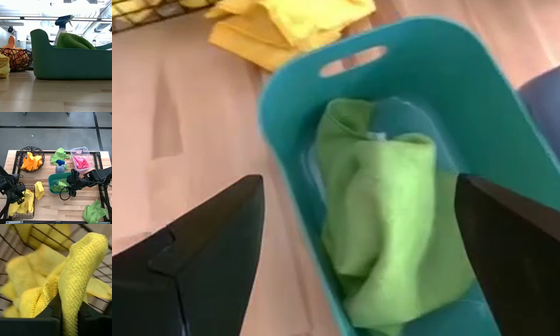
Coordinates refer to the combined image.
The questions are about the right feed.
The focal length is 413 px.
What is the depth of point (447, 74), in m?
0.375
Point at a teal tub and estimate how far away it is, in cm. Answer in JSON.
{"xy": [295, 96], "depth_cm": 35.3}
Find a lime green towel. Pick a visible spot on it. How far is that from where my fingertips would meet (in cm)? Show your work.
Where the fingertips would meet: at (366, 192), depth ≈ 10.9 cm
Lime green towel: at (382, 211), depth ≈ 27.9 cm
Forward = object depth - fingertip depth = 27.9 - 10.9 = 17.0 cm
Right of the fingertips ≈ 2.8 cm
Down from the fingertips ≈ 4.1 cm
Total distance = sqrt(forward^2 + right^2 + down^2) = sqrt(17.0^2 + 2.8^2 + 4.1^2) = 17.7 cm
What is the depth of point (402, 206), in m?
0.279
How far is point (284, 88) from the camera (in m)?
0.334
